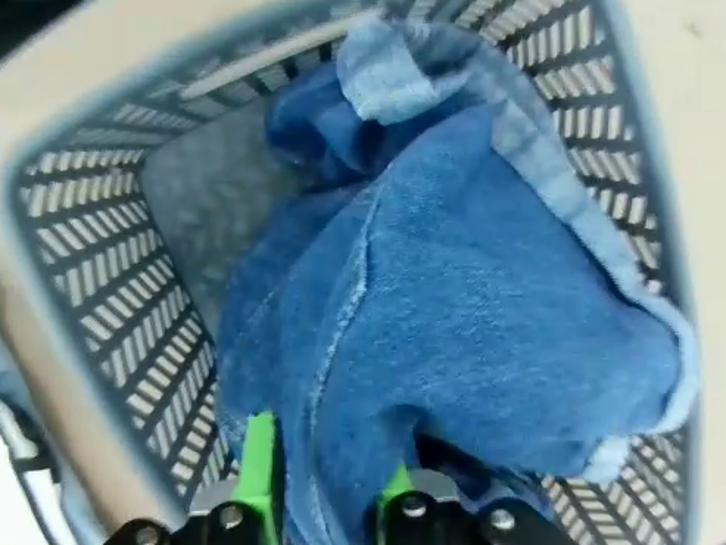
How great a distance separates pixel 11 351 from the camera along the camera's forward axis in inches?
11.54

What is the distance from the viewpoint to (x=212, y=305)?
0.969 feet

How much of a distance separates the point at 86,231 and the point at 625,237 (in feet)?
0.74

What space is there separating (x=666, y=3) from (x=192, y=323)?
34.5 cm

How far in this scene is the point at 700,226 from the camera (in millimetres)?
308

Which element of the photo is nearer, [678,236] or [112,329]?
[678,236]

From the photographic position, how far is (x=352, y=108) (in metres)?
0.19

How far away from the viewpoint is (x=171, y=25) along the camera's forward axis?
25.6 cm

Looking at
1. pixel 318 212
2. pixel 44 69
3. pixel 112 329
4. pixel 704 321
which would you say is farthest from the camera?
pixel 704 321

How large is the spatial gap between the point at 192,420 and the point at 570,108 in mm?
219

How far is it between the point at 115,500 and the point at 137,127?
267mm

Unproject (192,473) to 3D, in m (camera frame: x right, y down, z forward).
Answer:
(-0.074, 0.087, 0.213)

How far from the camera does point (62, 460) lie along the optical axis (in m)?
0.30

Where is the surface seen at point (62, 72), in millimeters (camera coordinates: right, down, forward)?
(-168, -116, 256)

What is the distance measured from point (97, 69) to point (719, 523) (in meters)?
0.61

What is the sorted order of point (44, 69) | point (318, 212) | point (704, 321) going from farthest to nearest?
1. point (704, 321)
2. point (44, 69)
3. point (318, 212)

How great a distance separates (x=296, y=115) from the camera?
20.8 cm

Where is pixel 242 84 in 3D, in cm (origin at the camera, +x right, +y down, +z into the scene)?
(-5.1, -8.1, 21.7)

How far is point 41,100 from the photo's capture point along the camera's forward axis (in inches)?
10.18

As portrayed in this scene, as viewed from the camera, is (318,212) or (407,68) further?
(318,212)

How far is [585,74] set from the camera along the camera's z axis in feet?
0.61

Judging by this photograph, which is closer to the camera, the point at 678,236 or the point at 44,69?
the point at 678,236

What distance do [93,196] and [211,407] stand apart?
0.12 metres
